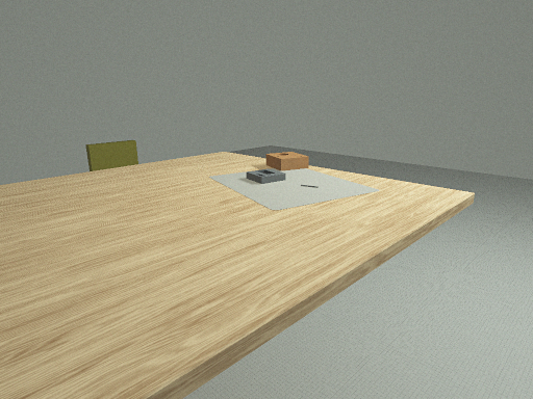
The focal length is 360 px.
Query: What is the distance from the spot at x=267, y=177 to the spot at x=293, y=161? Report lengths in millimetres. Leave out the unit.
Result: 203
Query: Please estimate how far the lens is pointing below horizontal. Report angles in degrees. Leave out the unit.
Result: 16
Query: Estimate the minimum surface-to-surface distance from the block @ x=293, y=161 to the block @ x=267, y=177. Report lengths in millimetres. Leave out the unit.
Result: 67
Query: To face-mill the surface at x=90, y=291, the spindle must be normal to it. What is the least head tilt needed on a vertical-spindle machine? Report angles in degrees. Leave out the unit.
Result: 0
